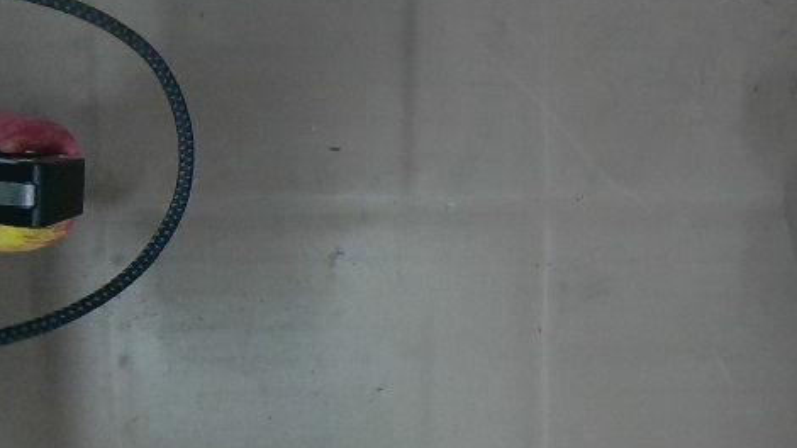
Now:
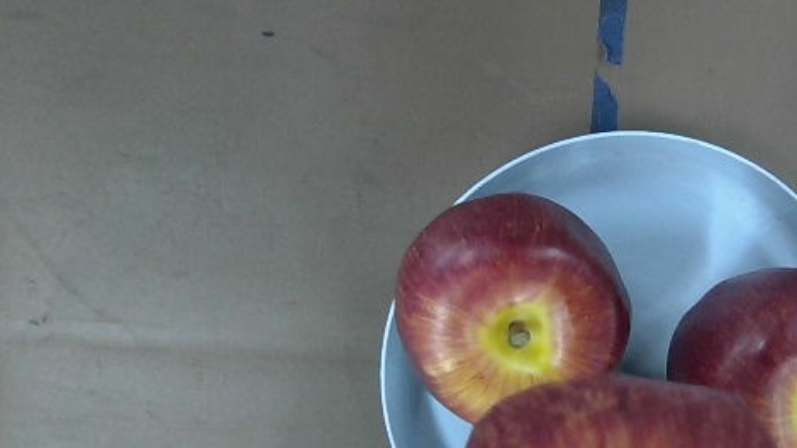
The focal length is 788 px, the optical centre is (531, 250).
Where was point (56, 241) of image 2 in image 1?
[590, 142]
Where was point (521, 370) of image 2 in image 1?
out of view
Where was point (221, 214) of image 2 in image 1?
[700, 116]
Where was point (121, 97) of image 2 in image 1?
[635, 41]
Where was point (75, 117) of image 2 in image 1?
[604, 57]
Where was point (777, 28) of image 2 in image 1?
out of view
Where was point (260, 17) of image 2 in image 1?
out of view
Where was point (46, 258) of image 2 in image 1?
[583, 154]
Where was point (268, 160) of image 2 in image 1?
[732, 77]
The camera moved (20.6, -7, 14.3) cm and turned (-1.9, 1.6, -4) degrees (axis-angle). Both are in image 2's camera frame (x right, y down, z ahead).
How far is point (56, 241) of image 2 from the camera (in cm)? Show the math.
Same point in image 1: (590, 142)
Lens distortion: small
Corrected for the turn = (590, 142) rotated by (1.9, -1.6, 4) degrees = (576, 119)
Shift in x = 576 - 56 = 520 px
Pixels from centre = 576 - 531 = 45 px
Depth = (focal length × move right - pixels from centre × move ahead) / shift = (788 × 20.6 - 45 × 14.3) / 520 = (16232.8 - 643.5) / 520 = 15589.3 / 520 = 30.0 cm
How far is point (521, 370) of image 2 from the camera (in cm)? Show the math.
Same point in image 1: out of view, so can't triangulate
Depth by eye ≈ 23.9 cm
